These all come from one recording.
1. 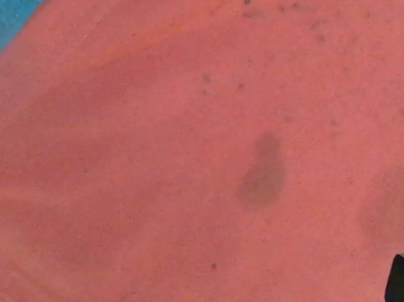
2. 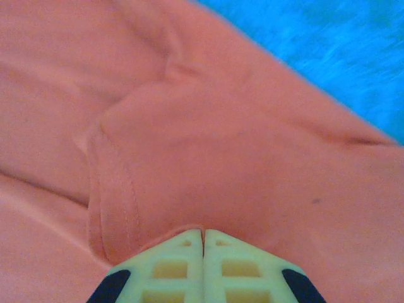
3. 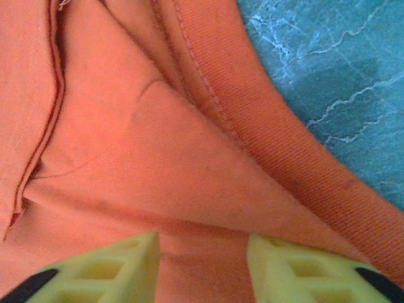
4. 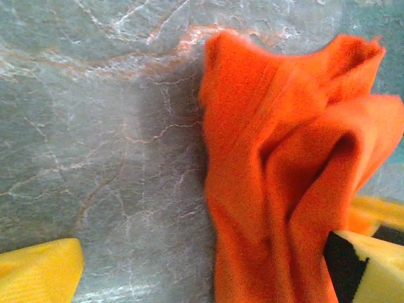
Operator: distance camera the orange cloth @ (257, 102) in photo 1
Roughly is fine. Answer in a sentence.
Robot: The scene depth at the orange cloth @ (257, 102) in photo 1 is 18 cm.
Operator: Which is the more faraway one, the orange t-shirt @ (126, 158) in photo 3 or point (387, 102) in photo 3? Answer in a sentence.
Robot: From the camera's viewpoint, the farther of the orange t-shirt @ (126, 158) in photo 3 and point (387, 102) in photo 3 is the orange t-shirt @ (126, 158) in photo 3.
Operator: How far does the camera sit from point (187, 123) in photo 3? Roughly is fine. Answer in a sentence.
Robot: Relative to the camera, point (187, 123) in photo 3 sits at a depth of 8 cm.
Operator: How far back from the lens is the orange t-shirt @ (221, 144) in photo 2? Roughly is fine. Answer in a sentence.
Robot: The z-distance from the camera to the orange t-shirt @ (221, 144) in photo 2 is 14 cm.
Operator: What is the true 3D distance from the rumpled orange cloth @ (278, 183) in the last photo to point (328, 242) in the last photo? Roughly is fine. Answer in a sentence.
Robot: A string stretched from the rumpled orange cloth @ (278, 183) in the last photo to point (328, 242) in the last photo would measure 3 cm.
